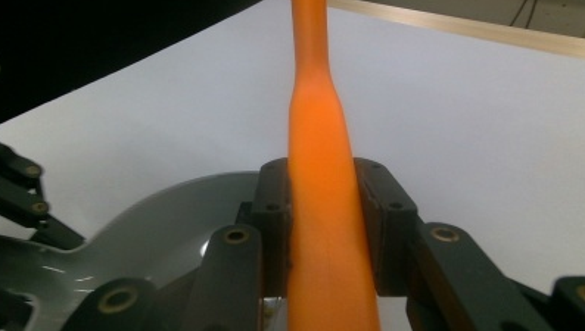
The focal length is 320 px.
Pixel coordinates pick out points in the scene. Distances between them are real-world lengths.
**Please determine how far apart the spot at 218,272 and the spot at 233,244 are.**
1 cm

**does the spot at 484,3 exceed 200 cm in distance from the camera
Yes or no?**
No

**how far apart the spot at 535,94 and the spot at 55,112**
47 cm

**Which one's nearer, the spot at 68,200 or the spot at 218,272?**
The spot at 218,272

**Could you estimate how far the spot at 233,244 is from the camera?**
7 cm

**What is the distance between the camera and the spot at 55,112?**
33 cm

